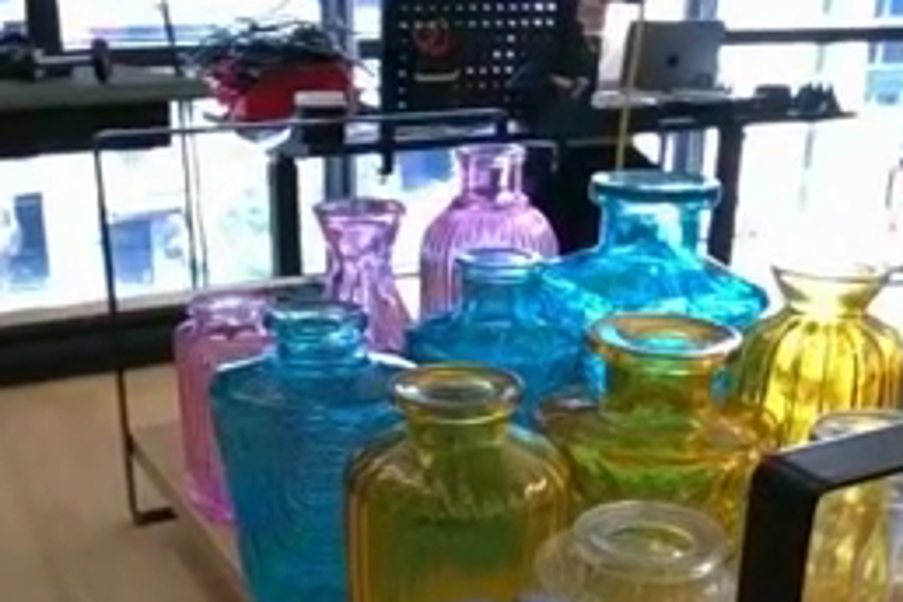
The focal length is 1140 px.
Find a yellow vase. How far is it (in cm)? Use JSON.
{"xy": [820, 358], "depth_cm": 35.7}
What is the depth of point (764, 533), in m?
0.152
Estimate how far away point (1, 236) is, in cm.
322.7
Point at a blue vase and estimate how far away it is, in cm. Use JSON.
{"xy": [299, 400], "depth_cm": 35.8}
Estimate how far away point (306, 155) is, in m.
2.560
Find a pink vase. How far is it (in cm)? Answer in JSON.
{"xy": [488, 222], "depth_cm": 48.6}
